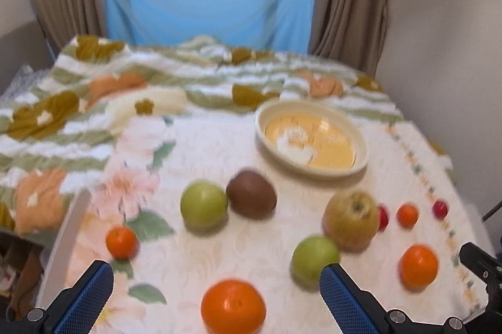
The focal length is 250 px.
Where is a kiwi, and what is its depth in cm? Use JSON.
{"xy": [251, 195], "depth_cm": 28.4}
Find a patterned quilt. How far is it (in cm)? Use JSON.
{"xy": [48, 144], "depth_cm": 69.0}
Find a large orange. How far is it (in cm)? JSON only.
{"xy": [233, 308], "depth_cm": 18.8}
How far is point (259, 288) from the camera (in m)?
0.246
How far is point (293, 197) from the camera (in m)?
0.323
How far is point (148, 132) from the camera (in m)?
0.413
